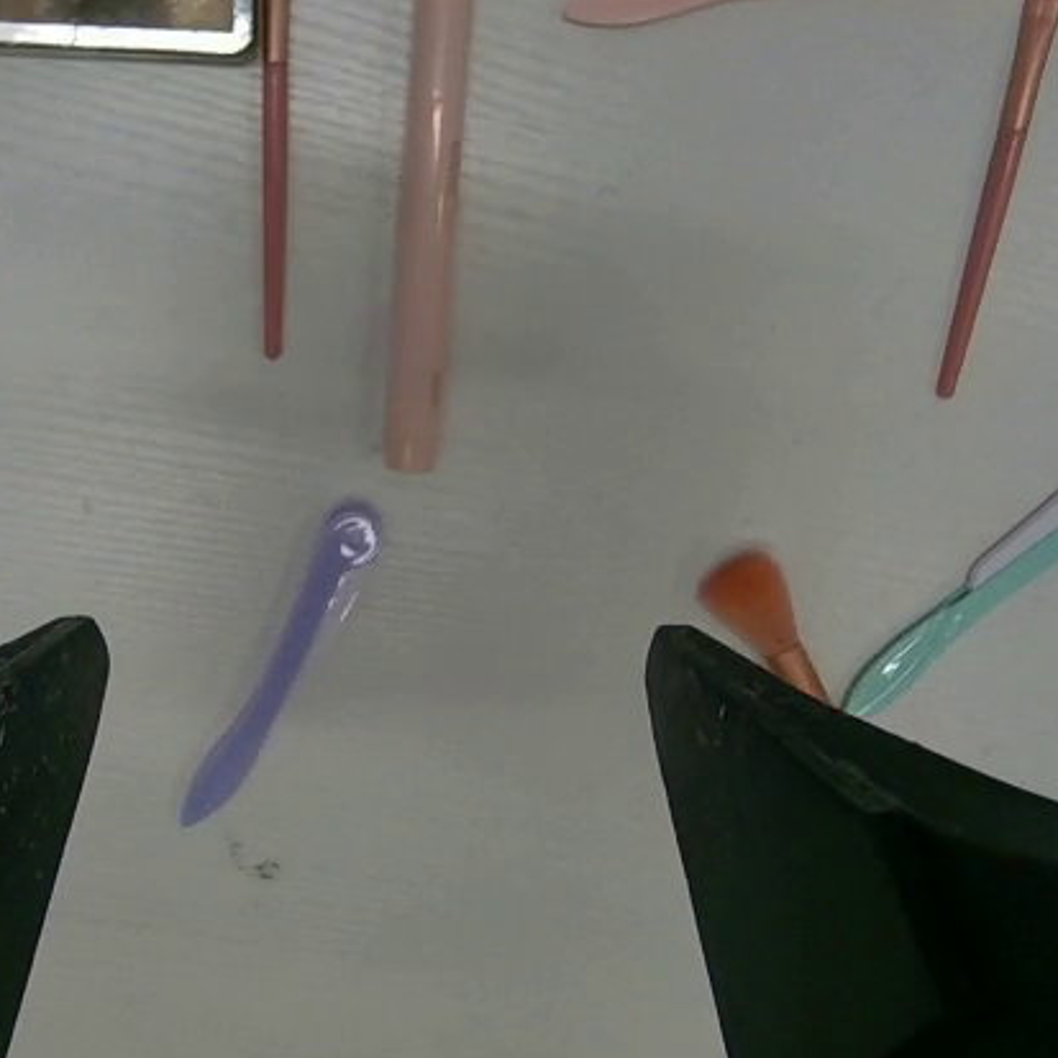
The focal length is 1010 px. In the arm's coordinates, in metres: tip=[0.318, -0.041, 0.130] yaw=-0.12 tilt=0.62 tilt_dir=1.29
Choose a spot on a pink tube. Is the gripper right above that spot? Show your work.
Pink tube: pixel (429, 180)
Going straight down, the gripper lands at: (343, 477)
Offset right in the image ~ 0.022 m
Offset up in the image ~ 0.072 m
Image right, in the arm's axes = (cos(yaw), sin(yaw)) = (cos(-0.12), sin(-0.12)) = (0.993, -0.120)
Image up, in the arm's axes = (-sin(yaw), cos(yaw)) = (0.120, 0.993)
Move = offset right * image right + offset up * image up = 0.022 * (0.993, -0.120) + 0.072 * (0.120, 0.993) = (0.030, 0.069) m
New position = tip + move = (0.318, -0.041) + (0.030, 0.069) = (0.348, 0.028) m
Length of the move = sqrt(0.030**2 + 0.069**2) = 0.075 m
Lined up (within 0.02 m)? 0.075 >= 0.02, so no
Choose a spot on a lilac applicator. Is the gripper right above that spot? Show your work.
Lilac applicator: pixel (283, 667)
Going straight down, the gripper lands at: (343, 477)
Offset right in the image ~ -0.017 m
Offset up in the image ~ -0.052 m
Image right, in the arm's axes = (cos(yaw), sin(yaw)) = (cos(-0.12), sin(-0.12)) = (0.993, -0.120)
Image up, in the arm's axes = (-sin(yaw), cos(yaw)) = (0.120, 0.993)
Move = offset right * image right + offset up * image up = -0.017 * (0.993, -0.120) + (-0.052) * (0.120, 0.993) = (-0.023, -0.050) m
New position = tip + move = (0.318, -0.041) + (-0.023, -0.050) = (0.295, -0.091) m
Length of the move = sqrt((-0.023)**2 + (-0.050)**2) = 0.055 m
Lined up (within 0.02 m)? 0.055 >= 0.02, so no
